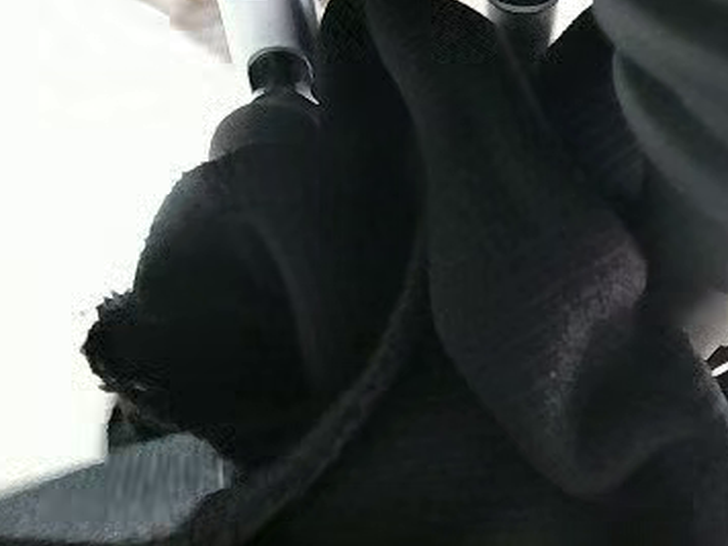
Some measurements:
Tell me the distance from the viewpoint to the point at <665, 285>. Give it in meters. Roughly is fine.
~0.07 meters

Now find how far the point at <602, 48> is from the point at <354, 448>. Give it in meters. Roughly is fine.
~0.06 meters

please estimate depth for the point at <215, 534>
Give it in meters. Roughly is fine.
~0.07 meters

